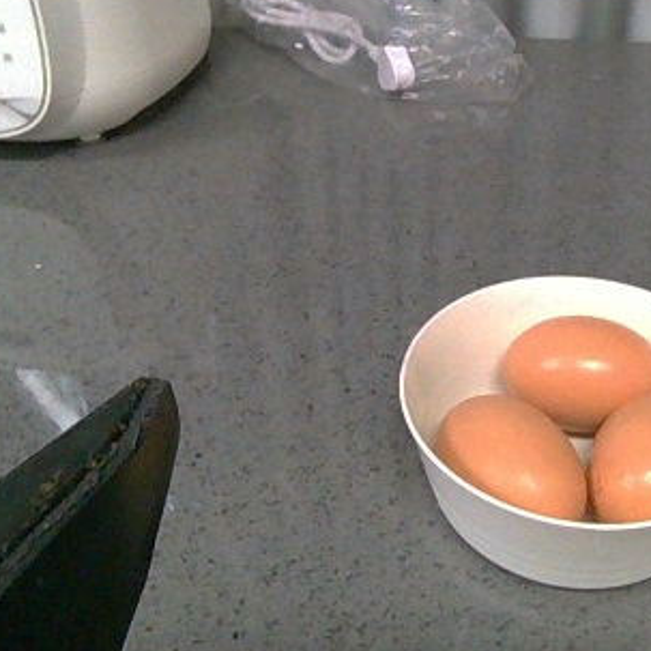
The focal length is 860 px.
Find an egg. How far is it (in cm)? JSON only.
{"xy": [497, 443], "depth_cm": 26.4}
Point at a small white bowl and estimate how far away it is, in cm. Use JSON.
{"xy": [454, 353], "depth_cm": 31.0}
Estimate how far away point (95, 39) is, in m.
0.483
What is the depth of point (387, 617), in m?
0.255
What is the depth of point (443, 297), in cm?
39.9
